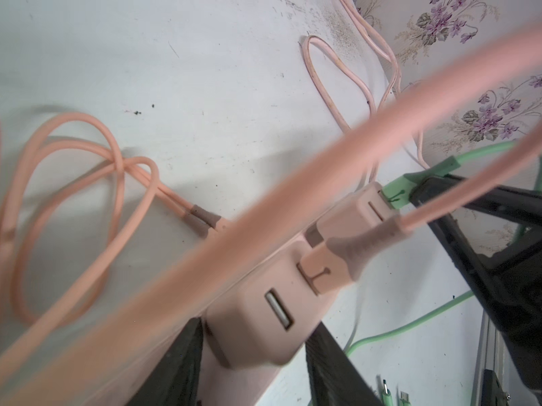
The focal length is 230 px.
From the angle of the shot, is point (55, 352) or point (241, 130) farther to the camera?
point (241, 130)

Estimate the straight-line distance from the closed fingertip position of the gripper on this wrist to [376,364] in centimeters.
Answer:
18.2

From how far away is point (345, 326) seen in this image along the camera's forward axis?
20.3 centimetres

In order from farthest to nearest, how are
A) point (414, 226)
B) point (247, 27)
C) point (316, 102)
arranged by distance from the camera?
point (316, 102) > point (247, 27) > point (414, 226)

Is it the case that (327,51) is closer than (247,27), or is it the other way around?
(247,27)

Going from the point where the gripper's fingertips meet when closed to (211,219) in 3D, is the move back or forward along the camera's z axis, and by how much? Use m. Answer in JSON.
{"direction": "forward", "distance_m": 0.036}

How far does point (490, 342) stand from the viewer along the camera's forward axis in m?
0.441

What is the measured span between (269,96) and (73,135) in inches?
6.41

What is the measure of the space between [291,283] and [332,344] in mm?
23

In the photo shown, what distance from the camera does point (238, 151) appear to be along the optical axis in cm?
17.7

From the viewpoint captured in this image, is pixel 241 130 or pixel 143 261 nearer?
pixel 143 261

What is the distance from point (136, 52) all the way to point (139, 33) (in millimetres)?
17

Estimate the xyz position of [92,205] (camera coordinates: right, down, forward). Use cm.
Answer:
(-8.9, 0.1, 10.6)

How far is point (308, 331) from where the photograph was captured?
7.8 centimetres

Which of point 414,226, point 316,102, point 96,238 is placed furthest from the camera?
point 316,102

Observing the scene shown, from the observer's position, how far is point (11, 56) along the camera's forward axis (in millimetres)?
100

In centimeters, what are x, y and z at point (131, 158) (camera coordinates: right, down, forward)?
(-7.9, -2.4, 12.2)

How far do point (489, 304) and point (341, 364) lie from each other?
0.108 metres

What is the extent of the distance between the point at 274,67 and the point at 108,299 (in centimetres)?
23.8

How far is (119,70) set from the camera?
132mm

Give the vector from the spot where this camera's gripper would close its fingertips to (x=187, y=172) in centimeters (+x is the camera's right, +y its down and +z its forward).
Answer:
(-4.8, -6.8, 4.8)

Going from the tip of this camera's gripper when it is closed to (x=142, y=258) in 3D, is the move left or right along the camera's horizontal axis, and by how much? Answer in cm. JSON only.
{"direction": "left", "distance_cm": 6.1}

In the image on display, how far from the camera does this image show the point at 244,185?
171 millimetres

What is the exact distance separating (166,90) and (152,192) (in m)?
0.075

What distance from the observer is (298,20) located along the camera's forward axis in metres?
0.308

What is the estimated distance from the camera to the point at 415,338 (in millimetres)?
274

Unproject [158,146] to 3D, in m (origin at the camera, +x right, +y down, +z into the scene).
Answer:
(-0.070, -0.033, 0.136)
